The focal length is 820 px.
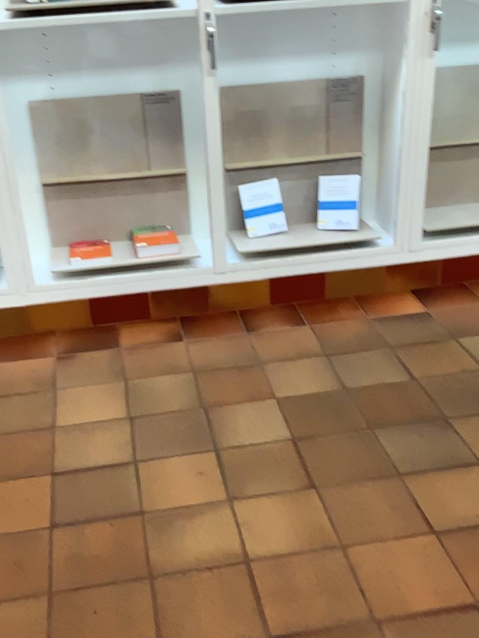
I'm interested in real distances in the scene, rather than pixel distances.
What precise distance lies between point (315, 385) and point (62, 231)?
4.49 feet

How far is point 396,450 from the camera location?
7.93 ft

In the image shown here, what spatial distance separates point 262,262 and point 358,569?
5.64ft

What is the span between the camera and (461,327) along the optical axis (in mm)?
3095

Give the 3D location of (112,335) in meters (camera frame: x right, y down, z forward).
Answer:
(-0.49, 0.06, 3.15)

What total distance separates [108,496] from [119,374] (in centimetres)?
69

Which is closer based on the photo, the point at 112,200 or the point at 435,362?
the point at 435,362

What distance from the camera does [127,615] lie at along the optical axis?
1867mm

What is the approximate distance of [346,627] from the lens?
181 cm

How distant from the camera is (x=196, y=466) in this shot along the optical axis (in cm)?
239

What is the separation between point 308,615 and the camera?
1850mm

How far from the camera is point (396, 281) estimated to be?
3.47 m

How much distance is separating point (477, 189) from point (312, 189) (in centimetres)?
77

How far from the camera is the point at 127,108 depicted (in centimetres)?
339

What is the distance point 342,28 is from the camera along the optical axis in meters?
3.45

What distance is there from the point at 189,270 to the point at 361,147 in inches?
36.7

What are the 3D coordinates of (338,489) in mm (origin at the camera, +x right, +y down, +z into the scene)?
(278, 476, 2264)

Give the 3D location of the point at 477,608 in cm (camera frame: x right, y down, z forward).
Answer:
(54, 66, 184)

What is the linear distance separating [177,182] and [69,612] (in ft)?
6.96
